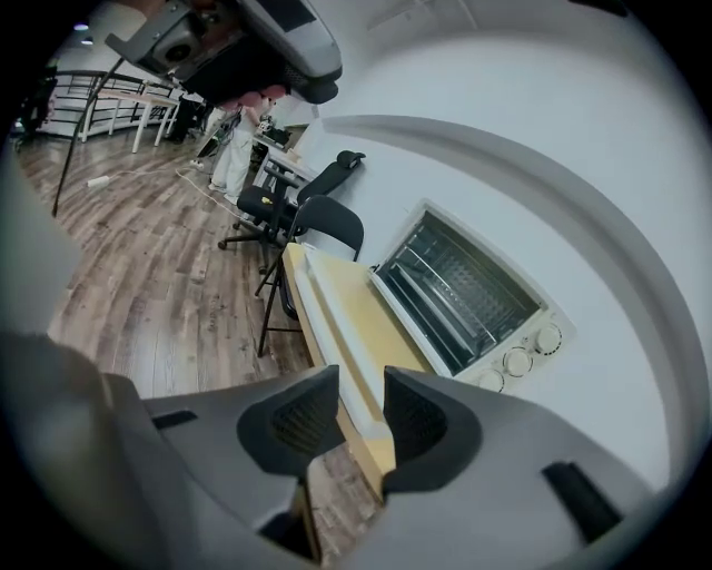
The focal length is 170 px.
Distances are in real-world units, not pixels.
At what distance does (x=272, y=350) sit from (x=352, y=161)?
140.5 cm

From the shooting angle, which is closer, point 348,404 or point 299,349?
point 348,404

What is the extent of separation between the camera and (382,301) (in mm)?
439

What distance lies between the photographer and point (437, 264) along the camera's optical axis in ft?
1.771

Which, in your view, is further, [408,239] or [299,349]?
[299,349]

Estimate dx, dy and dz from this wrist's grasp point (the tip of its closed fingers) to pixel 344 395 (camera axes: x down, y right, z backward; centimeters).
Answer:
(7.9, -1.1, -7.1)

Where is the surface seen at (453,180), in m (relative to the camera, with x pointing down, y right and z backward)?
(-0.537, 0.485, -0.726)

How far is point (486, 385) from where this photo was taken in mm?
235

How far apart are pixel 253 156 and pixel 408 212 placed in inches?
173.66

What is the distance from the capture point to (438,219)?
364 mm

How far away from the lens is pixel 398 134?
39.77 inches

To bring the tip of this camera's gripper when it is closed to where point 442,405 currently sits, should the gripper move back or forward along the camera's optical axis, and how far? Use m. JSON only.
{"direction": "back", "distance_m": 0.050}

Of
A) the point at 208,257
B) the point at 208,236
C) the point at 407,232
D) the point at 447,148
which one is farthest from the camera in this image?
the point at 208,236

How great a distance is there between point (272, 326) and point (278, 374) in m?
0.305

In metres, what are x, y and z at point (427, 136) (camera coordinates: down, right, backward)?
(-0.971, 0.446, -0.846)

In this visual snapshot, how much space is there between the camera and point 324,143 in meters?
1.866

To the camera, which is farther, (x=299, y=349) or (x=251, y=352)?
(x=299, y=349)

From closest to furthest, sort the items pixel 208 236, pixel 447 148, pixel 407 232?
pixel 407 232, pixel 447 148, pixel 208 236

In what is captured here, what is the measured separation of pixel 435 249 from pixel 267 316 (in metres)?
0.805

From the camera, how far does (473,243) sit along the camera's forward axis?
0.996 feet

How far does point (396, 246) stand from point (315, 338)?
12.29 inches

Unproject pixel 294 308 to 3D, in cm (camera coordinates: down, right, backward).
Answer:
(10.6, -28.0, -68.6)

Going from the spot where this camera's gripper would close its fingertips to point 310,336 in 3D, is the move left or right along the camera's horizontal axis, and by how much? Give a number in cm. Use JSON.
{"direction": "left", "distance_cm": 6.7}

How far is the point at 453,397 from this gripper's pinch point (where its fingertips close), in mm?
67

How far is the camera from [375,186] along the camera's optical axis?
3.593ft

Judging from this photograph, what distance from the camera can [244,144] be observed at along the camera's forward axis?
50.76 inches

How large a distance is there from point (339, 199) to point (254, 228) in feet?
2.667
